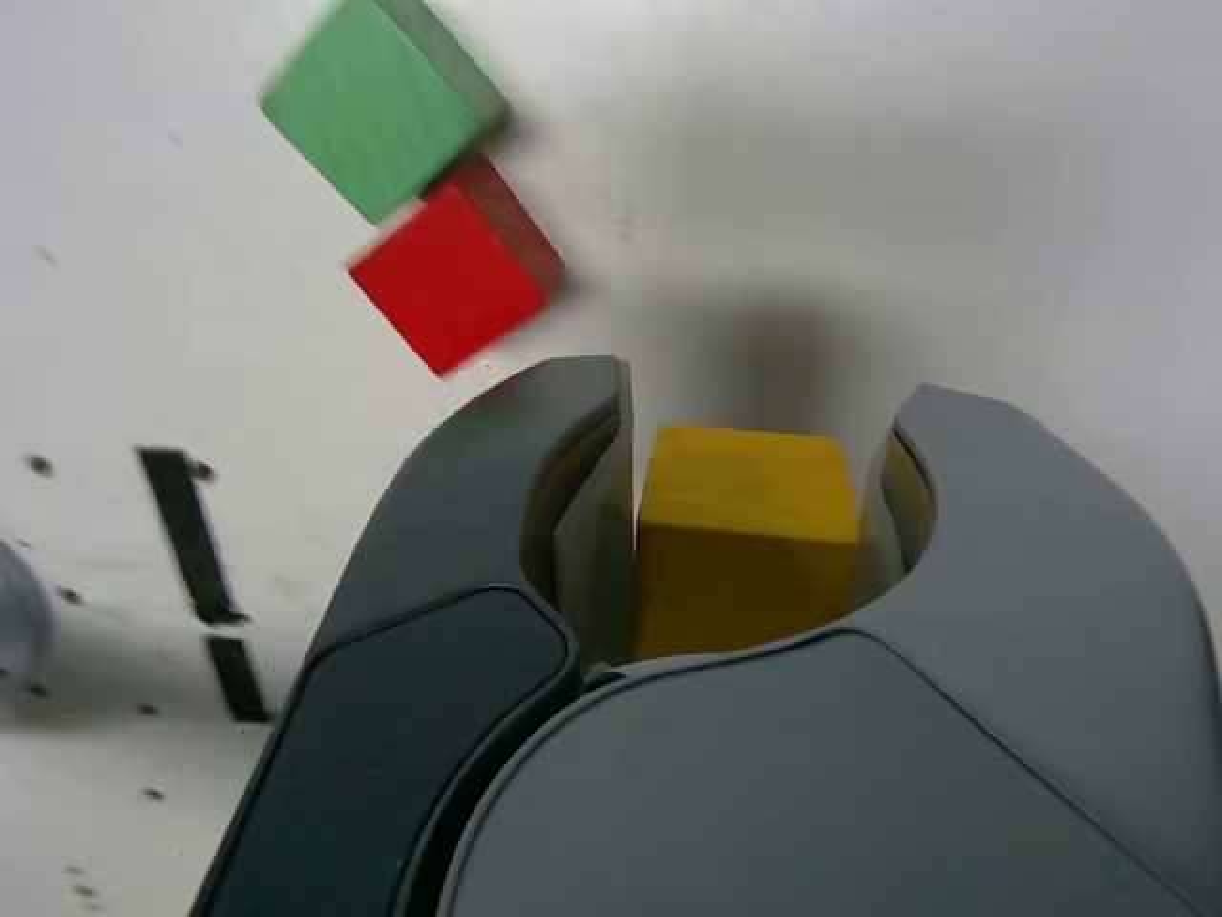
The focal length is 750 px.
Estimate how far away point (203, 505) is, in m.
0.29
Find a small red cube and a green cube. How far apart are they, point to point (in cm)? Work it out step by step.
Small red cube: at (468, 268), depth ≈ 19.8 cm
Green cube: at (379, 100), depth ≈ 18.3 cm
Difference across the image ≈ 4.3 cm
Depth difference = 19.8 − 18.3 = 1.5 cm
Distance = √(difference across the image² + depth difference²) = √(4.3² + 1.5²) = 4.6 cm
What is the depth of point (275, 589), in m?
0.31
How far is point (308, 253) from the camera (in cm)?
23.5
